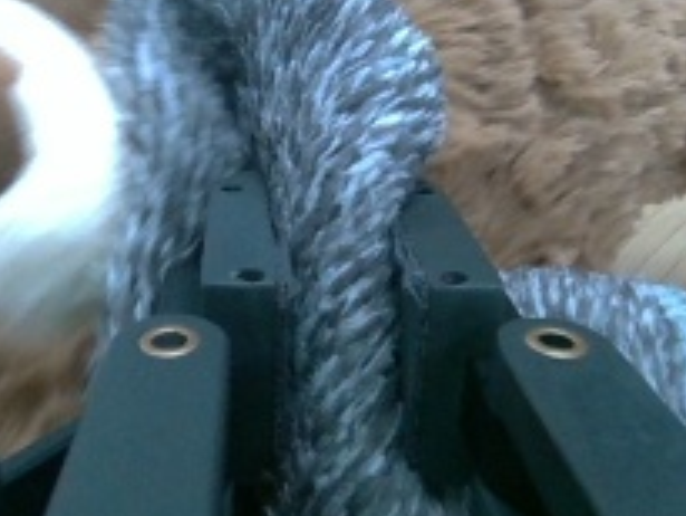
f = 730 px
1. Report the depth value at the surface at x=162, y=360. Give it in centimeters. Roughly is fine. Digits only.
7
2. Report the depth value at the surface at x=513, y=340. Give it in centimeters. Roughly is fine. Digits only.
8
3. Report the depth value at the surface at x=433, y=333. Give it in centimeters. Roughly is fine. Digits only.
8
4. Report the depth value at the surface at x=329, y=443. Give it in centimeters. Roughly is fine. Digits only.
8
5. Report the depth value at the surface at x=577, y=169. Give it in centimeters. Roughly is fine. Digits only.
17
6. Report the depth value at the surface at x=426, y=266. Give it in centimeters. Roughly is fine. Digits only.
8
